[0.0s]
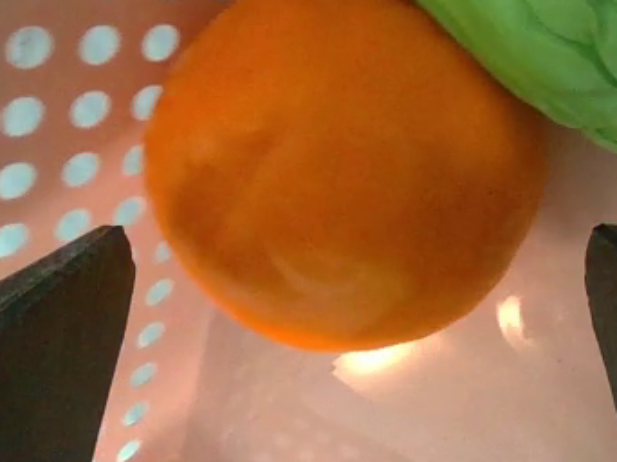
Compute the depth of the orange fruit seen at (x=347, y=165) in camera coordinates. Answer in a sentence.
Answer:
Looking through the camera, the orange fruit seen at (x=347, y=165) is about 130 millimetres away.
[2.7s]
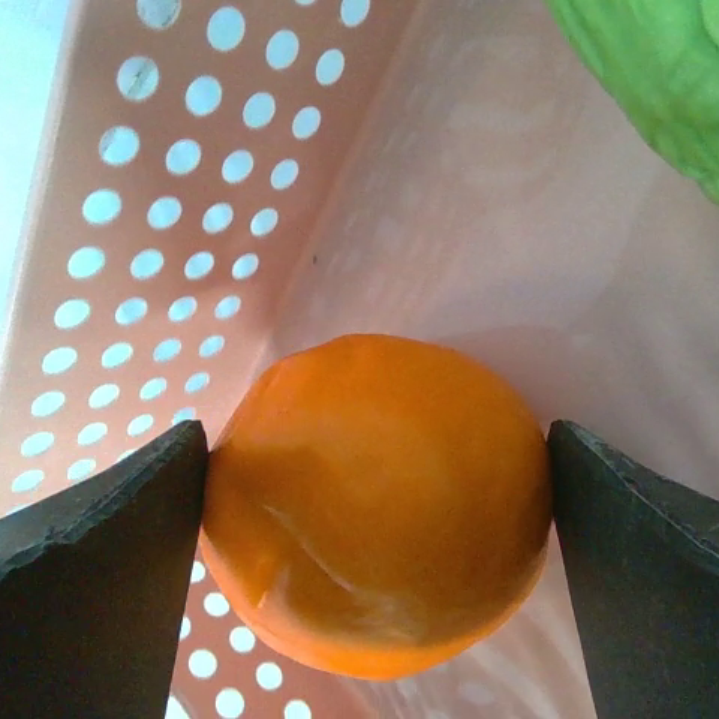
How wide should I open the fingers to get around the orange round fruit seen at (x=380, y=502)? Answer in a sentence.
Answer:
The span of the orange round fruit seen at (x=380, y=502) from edge to edge is 69 millimetres.
